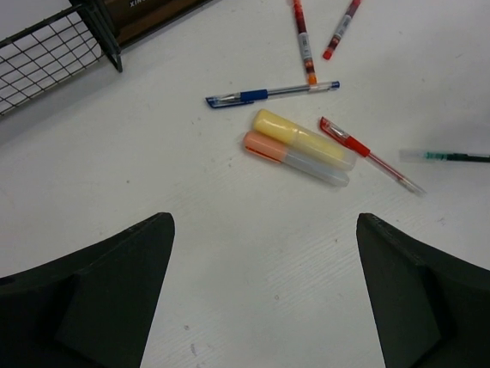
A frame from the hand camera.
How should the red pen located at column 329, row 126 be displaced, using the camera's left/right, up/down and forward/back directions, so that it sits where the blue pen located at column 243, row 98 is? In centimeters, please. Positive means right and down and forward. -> [-9.3, -2.7, -1.5]
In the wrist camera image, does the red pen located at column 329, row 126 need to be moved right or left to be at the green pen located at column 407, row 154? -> right
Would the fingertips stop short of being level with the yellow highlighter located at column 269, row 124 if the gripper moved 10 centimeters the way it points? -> Yes.
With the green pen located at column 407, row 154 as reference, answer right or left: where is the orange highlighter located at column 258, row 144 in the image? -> left
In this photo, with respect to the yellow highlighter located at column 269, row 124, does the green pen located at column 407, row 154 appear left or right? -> right
